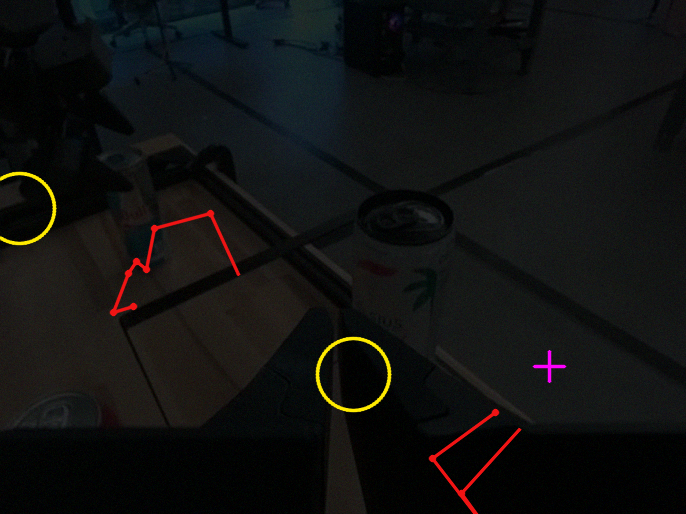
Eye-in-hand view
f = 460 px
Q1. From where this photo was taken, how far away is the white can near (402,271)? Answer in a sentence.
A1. The white can near (402,271) has a depth from the camera of 25.1cm.

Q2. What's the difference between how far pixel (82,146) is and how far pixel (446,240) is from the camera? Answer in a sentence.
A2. The depth of pixel (82,146) exceeds that of pixel (446,240) by 13.6cm.

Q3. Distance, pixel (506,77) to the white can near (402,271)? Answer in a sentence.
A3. distance from pixel (506,77) to the white can near (402,271) is roughly 347.8cm

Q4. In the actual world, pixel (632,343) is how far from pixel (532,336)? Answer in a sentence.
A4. A straight line from pixel (632,343) to pixel (532,336) would be 29.1cm long.

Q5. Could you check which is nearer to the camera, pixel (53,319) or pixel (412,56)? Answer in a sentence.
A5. Of pixel (53,319) and pixel (412,56), the one in front from the camera's view is pixel (53,319).

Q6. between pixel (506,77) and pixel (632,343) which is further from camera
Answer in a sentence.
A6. In this photo, of pixel (506,77) and pixel (632,343), the more distant one is pixel (506,77).

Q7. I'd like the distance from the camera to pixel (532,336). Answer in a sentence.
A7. Seen from the camera, pixel (532,336) lies at a depth of 152.8cm.

